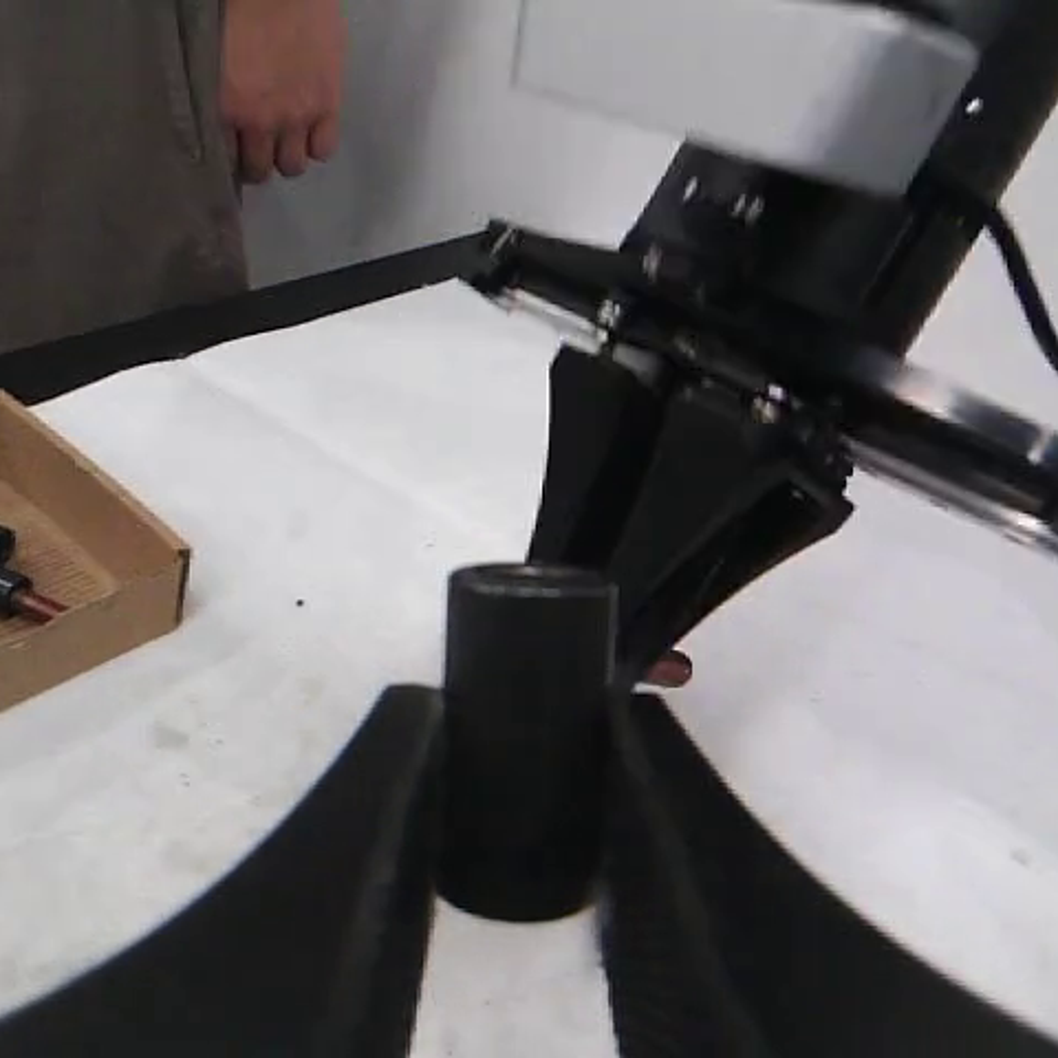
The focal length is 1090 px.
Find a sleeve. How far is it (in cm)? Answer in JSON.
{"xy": [532, 704], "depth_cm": 11.1}
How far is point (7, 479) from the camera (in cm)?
51.3
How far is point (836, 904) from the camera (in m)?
0.078
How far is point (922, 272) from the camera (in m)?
0.209
